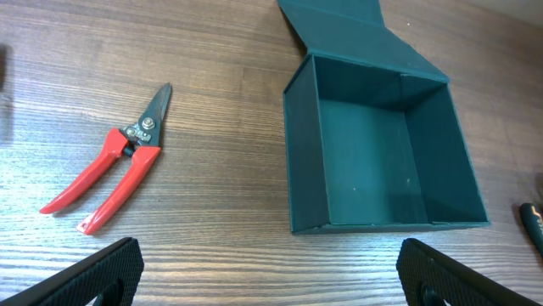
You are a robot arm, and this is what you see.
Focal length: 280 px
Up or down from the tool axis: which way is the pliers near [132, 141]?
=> You'd move down.
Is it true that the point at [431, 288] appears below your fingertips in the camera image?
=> Yes.
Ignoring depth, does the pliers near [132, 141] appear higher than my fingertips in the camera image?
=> Yes.
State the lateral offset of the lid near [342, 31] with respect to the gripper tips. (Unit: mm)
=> That's 97 millimetres right.
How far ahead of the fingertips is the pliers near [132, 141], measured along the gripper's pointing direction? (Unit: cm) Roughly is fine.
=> Roughly 18 centimetres ahead of the tips.
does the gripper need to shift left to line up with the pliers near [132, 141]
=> Yes
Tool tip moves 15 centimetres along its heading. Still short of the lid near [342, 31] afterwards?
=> Yes
